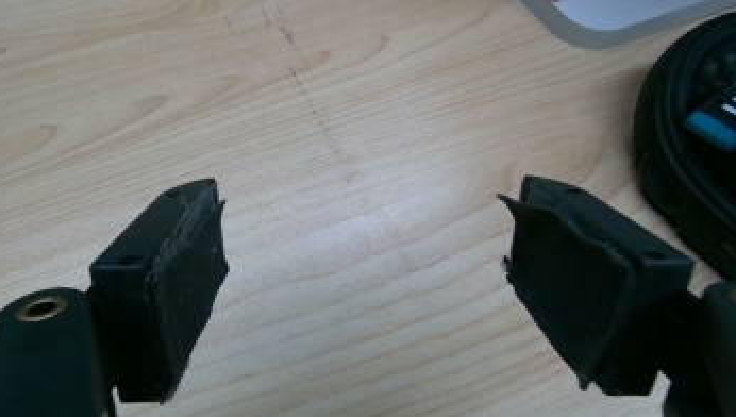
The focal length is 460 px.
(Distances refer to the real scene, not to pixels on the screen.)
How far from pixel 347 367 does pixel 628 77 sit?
0.677 ft

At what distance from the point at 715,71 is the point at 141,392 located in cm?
23.6

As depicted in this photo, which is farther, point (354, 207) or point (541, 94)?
point (541, 94)

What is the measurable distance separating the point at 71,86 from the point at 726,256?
0.290 meters

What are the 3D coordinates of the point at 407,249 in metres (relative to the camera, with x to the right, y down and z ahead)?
(0.015, 0.016, 0.184)

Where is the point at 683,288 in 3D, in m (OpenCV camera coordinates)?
(0.049, 0.012, 0.074)

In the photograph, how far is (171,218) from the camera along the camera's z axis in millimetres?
83

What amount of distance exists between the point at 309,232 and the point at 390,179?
0.043m

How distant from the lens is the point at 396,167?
0.671 ft

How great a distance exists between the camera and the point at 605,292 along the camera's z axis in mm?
78

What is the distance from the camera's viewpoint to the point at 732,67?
19.9 centimetres

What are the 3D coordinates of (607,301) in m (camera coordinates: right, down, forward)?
(0.039, 0.015, 0.078)

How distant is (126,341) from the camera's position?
0.071 m

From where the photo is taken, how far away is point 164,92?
0.709 ft

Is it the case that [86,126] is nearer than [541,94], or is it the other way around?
[86,126]

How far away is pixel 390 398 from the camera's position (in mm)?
154

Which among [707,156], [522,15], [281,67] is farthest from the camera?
[522,15]

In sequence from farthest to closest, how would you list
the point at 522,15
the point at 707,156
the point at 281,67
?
1. the point at 522,15
2. the point at 281,67
3. the point at 707,156

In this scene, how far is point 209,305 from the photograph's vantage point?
94 millimetres

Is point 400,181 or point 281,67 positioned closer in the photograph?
point 400,181

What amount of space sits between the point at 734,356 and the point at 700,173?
0.152 m

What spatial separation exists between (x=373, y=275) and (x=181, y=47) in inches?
6.12

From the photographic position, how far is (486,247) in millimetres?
187
